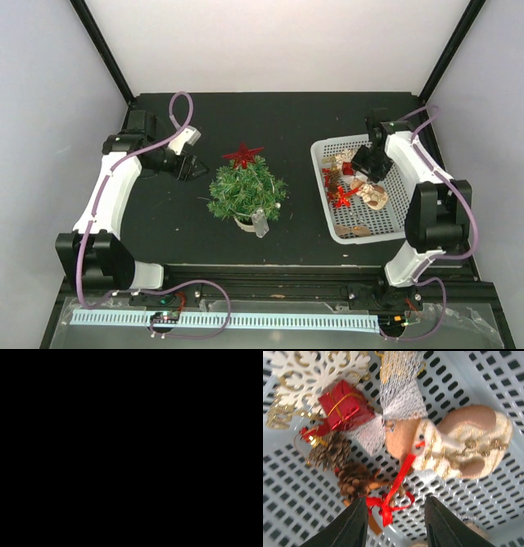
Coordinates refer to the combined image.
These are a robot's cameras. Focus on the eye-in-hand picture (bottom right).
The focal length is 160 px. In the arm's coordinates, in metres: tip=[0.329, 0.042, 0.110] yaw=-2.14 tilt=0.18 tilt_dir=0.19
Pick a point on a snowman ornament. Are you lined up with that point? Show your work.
Snowman ornament: at (454, 445)
Going straight down, the gripper lands at: (404, 458)
Offset right in the image: about 0.049 m
Offset up in the image: about 0.017 m
Image right, in the arm's axes = (cos(yaw), sin(yaw)) = (cos(-2.14), sin(-2.14)) = (-0.539, -0.842)
Image up, in the arm's axes = (-sin(yaw), cos(yaw)) = (0.842, -0.539)
Move = offset right * image right + offset up * image up = 0.049 * (-0.539, -0.842) + 0.017 * (0.842, -0.539) = (-0.012, -0.050) m
New position = tip + move = (0.329, 0.042) + (-0.012, -0.050) = (0.317, -0.008) m
Length of the move = sqrt((-0.012)^2 + (-0.050)^2) = 0.051 m
Lined up (within 0.02 m)? 0.051 >= 0.02, so no
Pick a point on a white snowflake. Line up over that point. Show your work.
White snowflake: at (316, 367)
Going straight down, the gripper lands at: (404, 458)
Offset right in the image: about -0.069 m
Offset up in the image: about 0.084 m
Image right, in the arm's axes = (cos(yaw), sin(yaw)) = (cos(-2.14), sin(-2.14)) = (-0.539, -0.842)
Image up, in the arm's axes = (-sin(yaw), cos(yaw)) = (0.842, -0.539)
Move = offset right * image right + offset up * image up = -0.069 * (-0.539, -0.842) + 0.084 * (0.842, -0.539) = (0.108, 0.013) m
New position = tip + move = (0.329, 0.042) + (0.108, 0.013) = (0.437, 0.055) m
Length of the move = sqrt(0.108^2 + 0.013^2) = 0.109 m
Lined up to begin with (within 0.02 m)? 0.109 >= 0.02, so no
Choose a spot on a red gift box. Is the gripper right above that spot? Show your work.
Red gift box: at (345, 410)
Going straight down, the gripper lands at: (404, 458)
Offset right in the image: about -0.049 m
Offset up in the image: about 0.051 m
Image right, in the arm's axes = (cos(yaw), sin(yaw)) = (cos(-2.14), sin(-2.14)) = (-0.539, -0.842)
Image up, in the arm's axes = (-sin(yaw), cos(yaw)) = (0.842, -0.539)
Move = offset right * image right + offset up * image up = -0.049 * (-0.539, -0.842) + 0.051 * (0.842, -0.539) = (0.069, 0.014) m
New position = tip + move = (0.329, 0.042) + (0.069, 0.014) = (0.398, 0.056) m
Length of the move = sqrt(0.069^2 + 0.014^2) = 0.070 m
Lined up (within 0.02 m)? 0.070 >= 0.02, so no
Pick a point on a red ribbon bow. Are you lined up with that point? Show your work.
Red ribbon bow: at (386, 510)
Going straight down, the gripper lands at: (404, 458)
Offset right in the image: about -0.019 m
Offset up in the image: about -0.061 m
Image right, in the arm's axes = (cos(yaw), sin(yaw)) = (cos(-2.14), sin(-2.14)) = (-0.539, -0.842)
Image up, in the arm's axes = (-sin(yaw), cos(yaw)) = (0.842, -0.539)
Move = offset right * image right + offset up * image up = -0.019 * (-0.539, -0.842) + (-0.061) * (0.842, -0.539) = (-0.041, 0.049) m
New position = tip + move = (0.329, 0.042) + (-0.041, 0.049) = (0.288, 0.091) m
Length of the move = sqrt((-0.041)^2 + 0.049^2) = 0.064 m
Lined up (within 0.02 m)? 0.064 >= 0.02, so no
